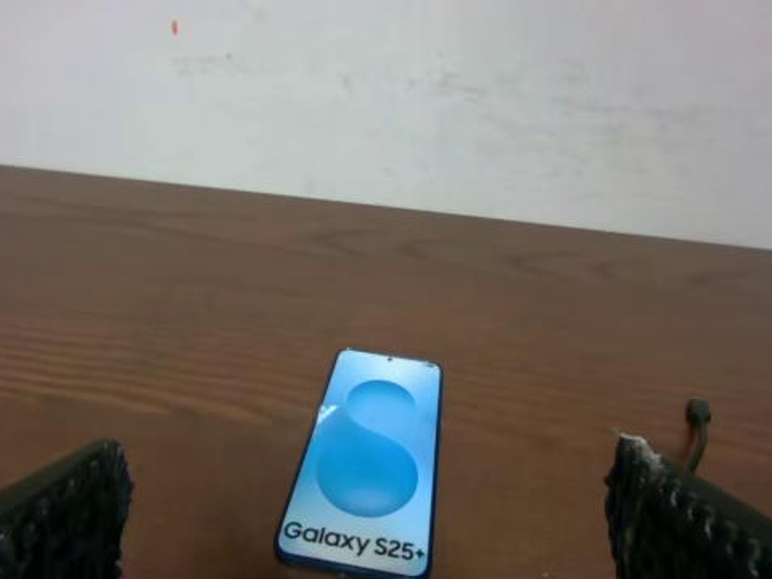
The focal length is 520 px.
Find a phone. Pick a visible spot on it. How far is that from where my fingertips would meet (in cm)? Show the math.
Where the fingertips would meet: pixel (373, 475), depth: about 9.5 cm
Phone: pixel (359, 515), depth: about 25.8 cm
Ahead = object depth - fingertip depth = 25.8 - 9.5 = 16.3 cm
Right of the fingertips: about -0.9 cm
Down from the fingertips: about 7.8 cm
Distance = sqrt(ahead^2 + right^2 + down^2) = sqrt(16.3^2 + (-0.9)^2 + 7.8^2) = 18.1 cm
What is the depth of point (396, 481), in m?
0.278
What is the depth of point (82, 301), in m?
0.392
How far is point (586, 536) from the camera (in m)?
0.273
